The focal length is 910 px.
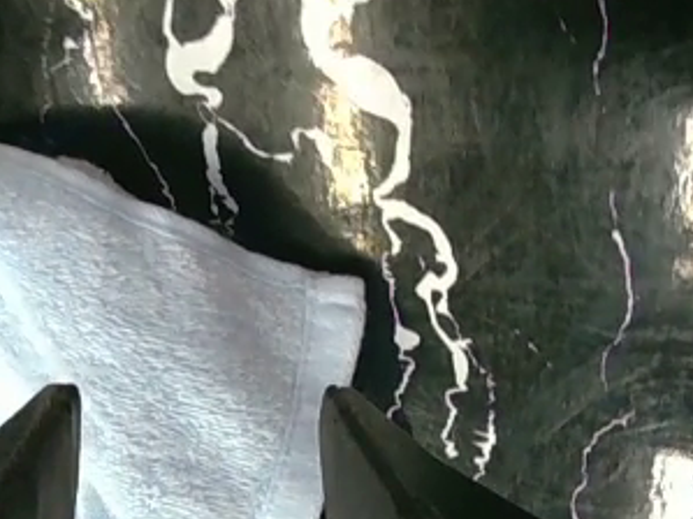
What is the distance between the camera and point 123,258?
227 mm

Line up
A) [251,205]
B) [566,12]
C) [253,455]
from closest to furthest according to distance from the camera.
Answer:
[566,12] < [253,455] < [251,205]

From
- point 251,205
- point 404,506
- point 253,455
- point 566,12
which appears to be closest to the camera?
point 404,506

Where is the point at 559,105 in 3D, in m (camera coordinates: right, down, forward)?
(0.045, -0.033, 0.207)

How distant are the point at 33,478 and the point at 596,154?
0.483 ft

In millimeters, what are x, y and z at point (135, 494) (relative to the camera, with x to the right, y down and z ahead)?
(-55, 61, 229)

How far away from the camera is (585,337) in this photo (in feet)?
0.762

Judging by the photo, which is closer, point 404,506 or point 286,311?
point 404,506

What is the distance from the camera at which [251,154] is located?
23.9cm

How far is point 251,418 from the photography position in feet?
0.740

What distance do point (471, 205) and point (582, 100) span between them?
36 mm

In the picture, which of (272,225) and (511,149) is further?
(272,225)

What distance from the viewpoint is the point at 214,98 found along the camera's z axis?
235mm

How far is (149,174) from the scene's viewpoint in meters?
0.254

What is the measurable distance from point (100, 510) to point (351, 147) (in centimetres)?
12.0

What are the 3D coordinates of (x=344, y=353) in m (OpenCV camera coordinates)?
(-0.001, 0.024, 0.234)

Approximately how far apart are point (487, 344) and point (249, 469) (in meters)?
0.070

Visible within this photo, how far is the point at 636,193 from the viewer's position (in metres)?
0.211

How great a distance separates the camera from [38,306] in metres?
0.232

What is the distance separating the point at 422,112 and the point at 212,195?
65 mm

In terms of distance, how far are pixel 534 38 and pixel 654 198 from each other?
44 mm

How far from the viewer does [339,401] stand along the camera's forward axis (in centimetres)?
13.7

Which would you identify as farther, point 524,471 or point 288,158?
point 524,471
